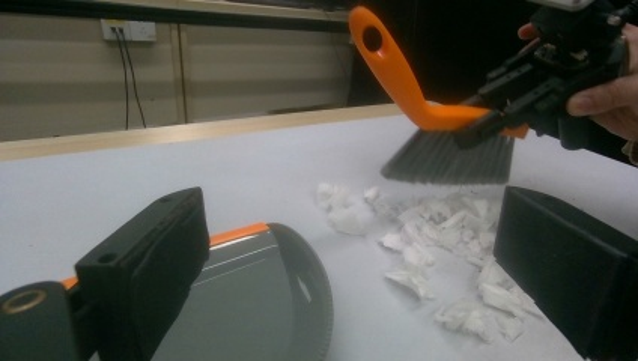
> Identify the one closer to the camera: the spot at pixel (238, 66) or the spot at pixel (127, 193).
The spot at pixel (127, 193)
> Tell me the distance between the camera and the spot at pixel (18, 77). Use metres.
1.051m
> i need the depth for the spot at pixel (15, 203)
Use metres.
0.255m
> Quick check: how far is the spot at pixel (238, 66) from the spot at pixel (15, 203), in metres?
1.357m
